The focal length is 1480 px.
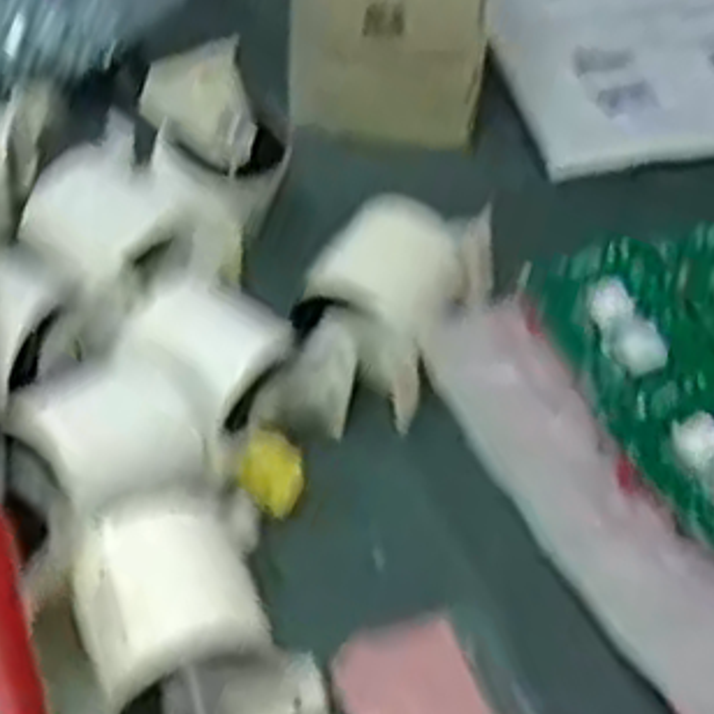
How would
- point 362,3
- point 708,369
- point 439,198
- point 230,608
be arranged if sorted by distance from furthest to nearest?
1. point 439,198
2. point 362,3
3. point 708,369
4. point 230,608

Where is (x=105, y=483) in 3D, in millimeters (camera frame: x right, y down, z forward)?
(-94, 47, 568)

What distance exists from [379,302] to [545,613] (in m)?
0.159

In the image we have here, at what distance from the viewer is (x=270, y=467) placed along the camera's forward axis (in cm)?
64.0

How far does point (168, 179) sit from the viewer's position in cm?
70.7

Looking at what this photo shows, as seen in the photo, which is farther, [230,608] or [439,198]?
[439,198]

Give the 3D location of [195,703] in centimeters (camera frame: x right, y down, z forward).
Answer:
(-5.5, 11.8, 52.5)

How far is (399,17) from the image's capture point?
0.776 m

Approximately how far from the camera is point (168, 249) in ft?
2.233

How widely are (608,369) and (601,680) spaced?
0.469ft

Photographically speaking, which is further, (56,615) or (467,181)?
(467,181)

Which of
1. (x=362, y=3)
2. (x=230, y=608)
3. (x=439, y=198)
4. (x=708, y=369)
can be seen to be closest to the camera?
(x=230, y=608)

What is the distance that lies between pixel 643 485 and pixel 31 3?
1.450 feet

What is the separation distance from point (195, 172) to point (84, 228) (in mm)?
61

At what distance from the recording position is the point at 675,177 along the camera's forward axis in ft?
2.739

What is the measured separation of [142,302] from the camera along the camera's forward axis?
651mm

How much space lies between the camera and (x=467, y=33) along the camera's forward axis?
77.3cm

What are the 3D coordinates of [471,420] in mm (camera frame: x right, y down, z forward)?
(50, 27, 647)

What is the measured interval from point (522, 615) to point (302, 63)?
0.370 meters

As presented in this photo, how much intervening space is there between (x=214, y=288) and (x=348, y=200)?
172 mm

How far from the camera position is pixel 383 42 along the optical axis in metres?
0.792

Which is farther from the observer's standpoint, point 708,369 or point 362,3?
point 362,3

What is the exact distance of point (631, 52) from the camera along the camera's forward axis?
90.3 cm
